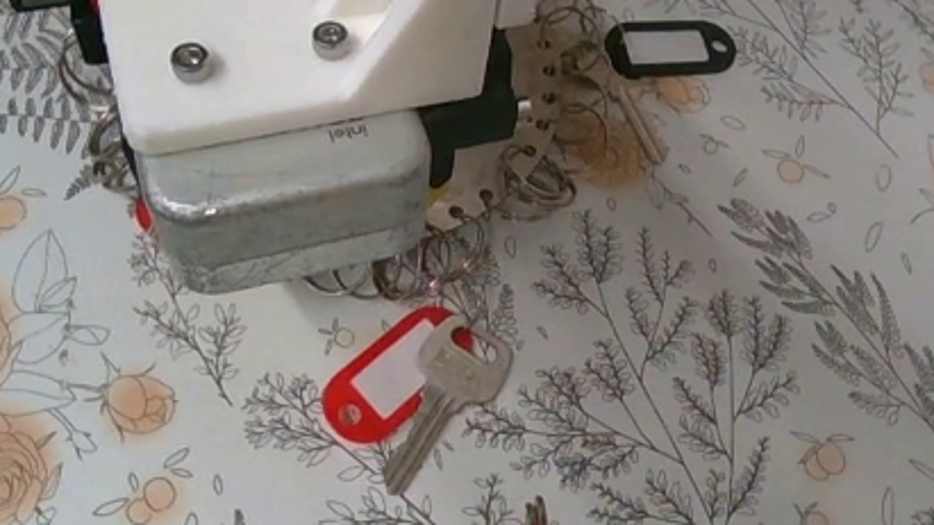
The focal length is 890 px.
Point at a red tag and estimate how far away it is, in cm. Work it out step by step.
Pixel: (373, 394)
Endpoints: (369, 348), (422, 401)
Apparent size = sqrt((422 - 369)^2 + (401 - 348)^2) = 75 px
Actual size ≈ 2.2 cm
Depth = focal length * actual size / apparent size = 890 * 2.2 / 75 = 26.1 cm
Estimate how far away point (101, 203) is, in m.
0.26
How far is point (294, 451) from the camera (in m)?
0.24
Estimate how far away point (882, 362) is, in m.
0.28
